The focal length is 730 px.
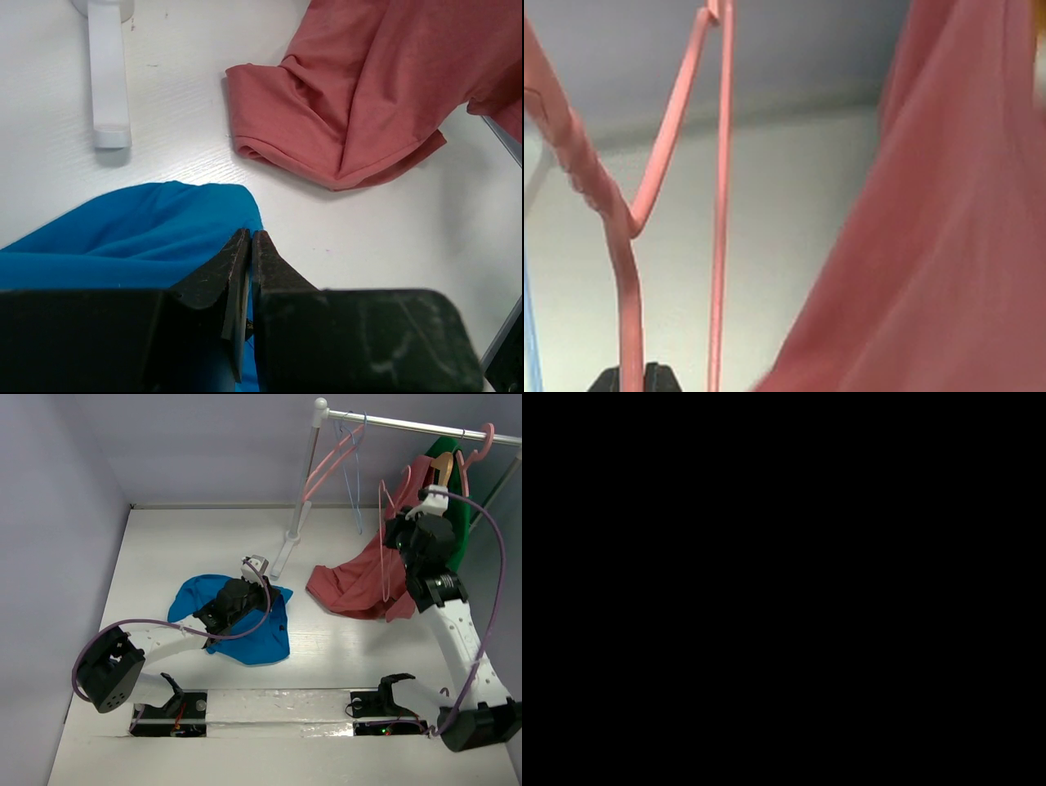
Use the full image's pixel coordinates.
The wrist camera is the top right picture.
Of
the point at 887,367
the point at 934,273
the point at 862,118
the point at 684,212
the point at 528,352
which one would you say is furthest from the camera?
the point at 862,118

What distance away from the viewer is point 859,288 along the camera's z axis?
403 millimetres

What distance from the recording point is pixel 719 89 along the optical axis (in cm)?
64.4

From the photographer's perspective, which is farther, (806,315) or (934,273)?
(806,315)

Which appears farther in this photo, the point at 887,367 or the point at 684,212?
the point at 684,212

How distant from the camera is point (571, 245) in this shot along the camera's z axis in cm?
56.9

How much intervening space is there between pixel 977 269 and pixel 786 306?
11.65 inches

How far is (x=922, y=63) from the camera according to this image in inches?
16.55

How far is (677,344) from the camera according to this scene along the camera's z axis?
0.516 meters

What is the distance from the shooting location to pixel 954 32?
12.50 inches

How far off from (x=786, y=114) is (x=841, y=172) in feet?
0.257

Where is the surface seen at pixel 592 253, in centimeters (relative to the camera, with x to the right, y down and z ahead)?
(-15.2, 4.4, 56.4)

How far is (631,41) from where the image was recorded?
0.594m

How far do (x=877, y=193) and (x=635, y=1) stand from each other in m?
0.290

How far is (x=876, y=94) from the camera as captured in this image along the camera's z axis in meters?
0.658

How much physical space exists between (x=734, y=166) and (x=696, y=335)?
0.157 m

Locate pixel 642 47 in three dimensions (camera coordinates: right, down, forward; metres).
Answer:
(-0.116, -0.121, 0.599)
